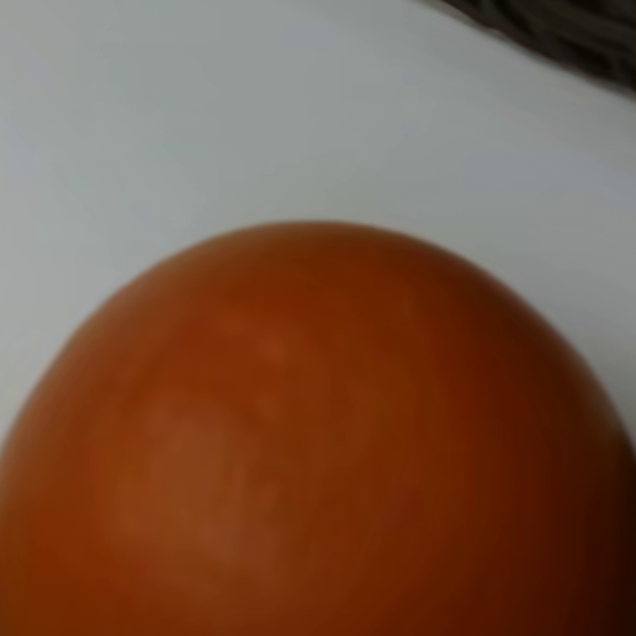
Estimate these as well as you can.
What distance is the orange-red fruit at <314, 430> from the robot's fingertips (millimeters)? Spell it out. Twenty-four millimetres
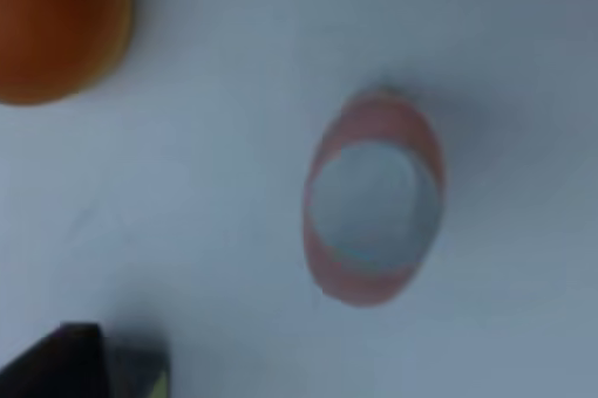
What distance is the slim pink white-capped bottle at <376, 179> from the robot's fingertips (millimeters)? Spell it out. Sixty millimetres
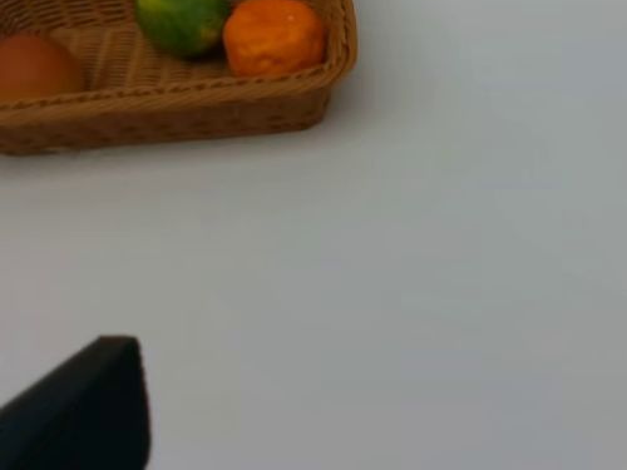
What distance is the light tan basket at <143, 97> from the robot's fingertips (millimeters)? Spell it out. Four hundred five millimetres
